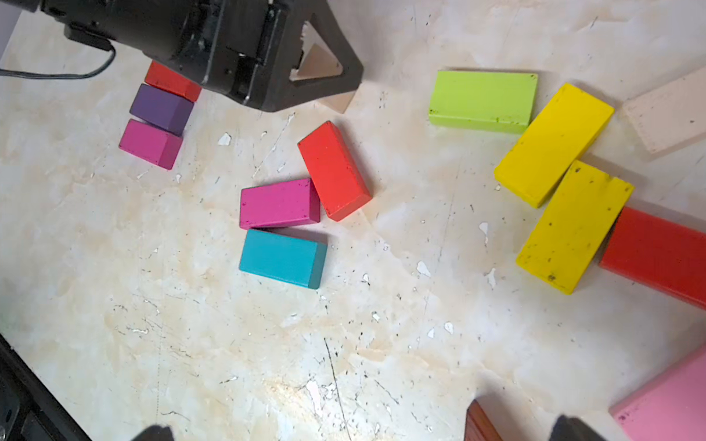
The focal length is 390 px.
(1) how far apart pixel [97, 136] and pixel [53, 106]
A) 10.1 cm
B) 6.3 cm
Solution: A
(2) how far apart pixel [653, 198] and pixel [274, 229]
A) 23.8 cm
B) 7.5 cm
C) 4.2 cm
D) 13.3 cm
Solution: A
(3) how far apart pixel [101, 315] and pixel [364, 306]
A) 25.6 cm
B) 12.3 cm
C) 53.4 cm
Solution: A
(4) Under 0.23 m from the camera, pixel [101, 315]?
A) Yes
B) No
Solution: B
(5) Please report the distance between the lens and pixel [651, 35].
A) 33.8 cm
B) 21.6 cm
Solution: B
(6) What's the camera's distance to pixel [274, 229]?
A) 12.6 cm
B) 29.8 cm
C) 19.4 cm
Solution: B
